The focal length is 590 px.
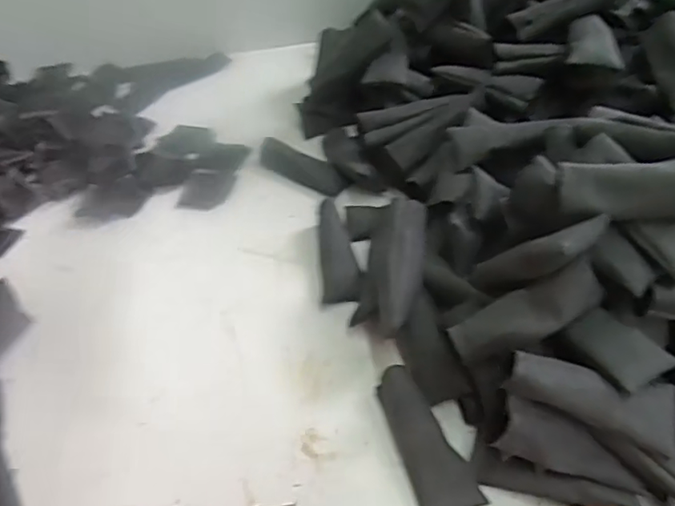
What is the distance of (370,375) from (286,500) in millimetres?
112

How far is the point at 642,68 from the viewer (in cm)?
52.2

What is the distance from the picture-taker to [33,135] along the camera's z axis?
0.687 meters

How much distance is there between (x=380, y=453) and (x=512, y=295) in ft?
0.470

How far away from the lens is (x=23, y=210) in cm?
61.2

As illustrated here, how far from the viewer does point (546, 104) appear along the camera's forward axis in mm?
586

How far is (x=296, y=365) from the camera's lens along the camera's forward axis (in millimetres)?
472

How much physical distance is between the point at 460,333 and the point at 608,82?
31.9 centimetres

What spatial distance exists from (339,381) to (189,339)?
0.432ft

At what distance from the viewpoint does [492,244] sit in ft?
1.554

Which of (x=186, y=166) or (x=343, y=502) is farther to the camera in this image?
(x=186, y=166)

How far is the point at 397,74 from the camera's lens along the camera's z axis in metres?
0.595

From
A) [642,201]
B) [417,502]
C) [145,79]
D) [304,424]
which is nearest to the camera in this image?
[642,201]

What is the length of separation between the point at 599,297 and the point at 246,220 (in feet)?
1.107

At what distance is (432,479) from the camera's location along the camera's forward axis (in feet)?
1.285

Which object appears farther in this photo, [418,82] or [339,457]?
[418,82]

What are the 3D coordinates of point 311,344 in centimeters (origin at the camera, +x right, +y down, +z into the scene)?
(-2.2, 7.5, 48.5)

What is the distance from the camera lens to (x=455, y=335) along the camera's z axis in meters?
0.382

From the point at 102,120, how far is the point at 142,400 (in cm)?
39.8

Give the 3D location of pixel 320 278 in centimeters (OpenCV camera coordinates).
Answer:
(-1.5, 2.3, 53.2)

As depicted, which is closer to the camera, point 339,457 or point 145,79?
point 339,457

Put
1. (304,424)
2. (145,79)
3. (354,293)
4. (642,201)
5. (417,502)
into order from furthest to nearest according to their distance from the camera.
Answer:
(145,79), (354,293), (304,424), (417,502), (642,201)

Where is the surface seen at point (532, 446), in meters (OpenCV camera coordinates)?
(0.120, 0.118, 0.364)
